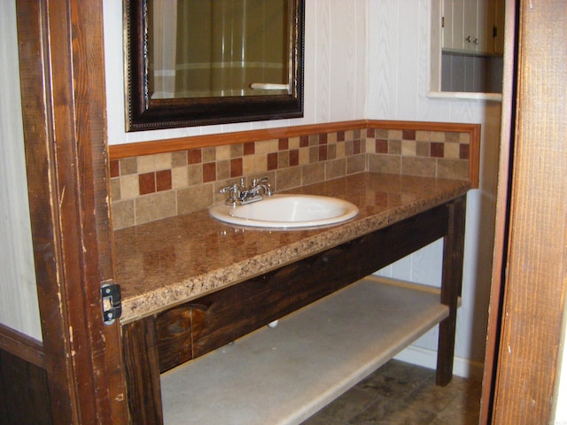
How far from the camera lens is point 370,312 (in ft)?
7.97

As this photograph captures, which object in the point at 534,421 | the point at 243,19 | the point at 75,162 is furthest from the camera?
the point at 243,19

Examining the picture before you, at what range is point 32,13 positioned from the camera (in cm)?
90

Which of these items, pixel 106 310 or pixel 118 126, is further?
pixel 118 126

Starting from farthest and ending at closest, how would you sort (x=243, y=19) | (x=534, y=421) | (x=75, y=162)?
(x=243, y=19)
(x=75, y=162)
(x=534, y=421)

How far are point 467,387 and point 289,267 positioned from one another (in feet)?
4.81

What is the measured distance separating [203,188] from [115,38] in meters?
0.57

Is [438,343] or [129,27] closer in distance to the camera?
[129,27]

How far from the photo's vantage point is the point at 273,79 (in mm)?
2273

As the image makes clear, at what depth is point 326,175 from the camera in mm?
2639

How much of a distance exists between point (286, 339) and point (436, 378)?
960 millimetres

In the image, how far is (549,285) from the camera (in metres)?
0.62

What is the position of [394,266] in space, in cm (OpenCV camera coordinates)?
(52, 26, 294)

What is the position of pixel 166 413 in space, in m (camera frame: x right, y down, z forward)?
(-0.30, 0.52, 1.62)

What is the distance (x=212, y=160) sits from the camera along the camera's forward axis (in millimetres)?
2076

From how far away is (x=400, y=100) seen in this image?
2781 millimetres

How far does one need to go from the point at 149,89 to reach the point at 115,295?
0.88 m

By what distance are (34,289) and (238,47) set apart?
1271 millimetres

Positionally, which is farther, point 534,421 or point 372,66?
point 372,66

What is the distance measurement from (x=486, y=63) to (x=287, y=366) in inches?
107

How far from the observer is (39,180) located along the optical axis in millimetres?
961

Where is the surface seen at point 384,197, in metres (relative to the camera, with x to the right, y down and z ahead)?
(0.37, -0.06, 2.28)

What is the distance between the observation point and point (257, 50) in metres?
2.17
